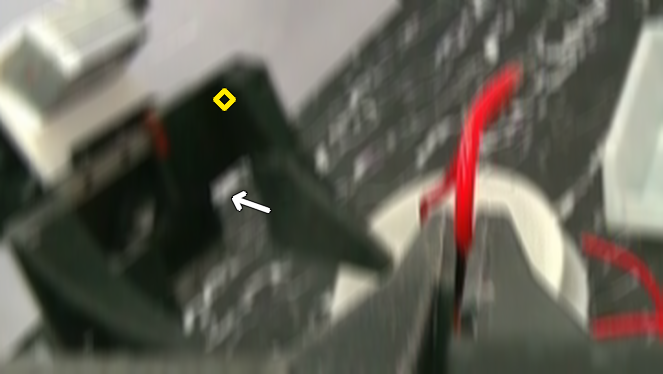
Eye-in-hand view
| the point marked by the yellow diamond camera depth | 0.388 metres |
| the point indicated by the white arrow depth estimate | 0.930 metres |
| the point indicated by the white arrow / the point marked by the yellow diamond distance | 0.548 metres |
